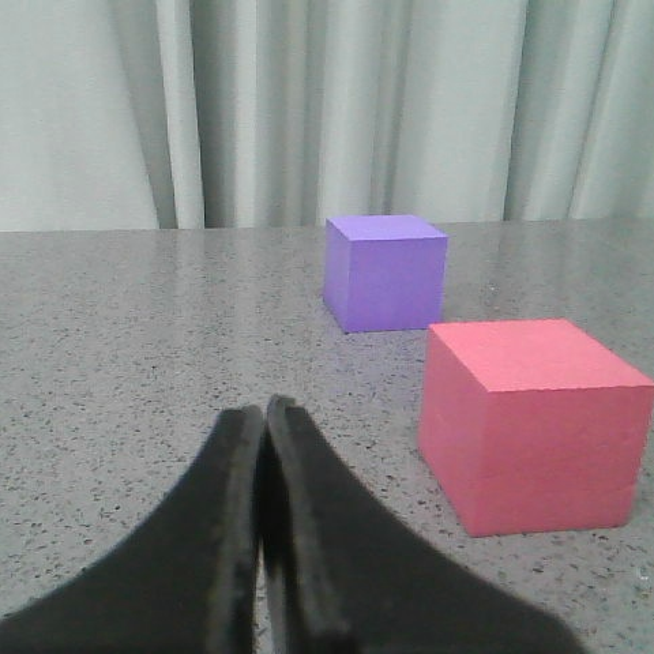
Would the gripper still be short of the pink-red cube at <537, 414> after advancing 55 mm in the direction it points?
yep

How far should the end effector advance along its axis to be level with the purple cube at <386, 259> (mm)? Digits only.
288

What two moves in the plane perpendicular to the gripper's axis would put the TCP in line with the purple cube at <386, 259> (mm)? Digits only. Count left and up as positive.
-80, -47

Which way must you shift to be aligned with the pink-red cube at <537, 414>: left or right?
right

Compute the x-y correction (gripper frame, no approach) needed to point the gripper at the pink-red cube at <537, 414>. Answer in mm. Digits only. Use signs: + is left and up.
-97, -46

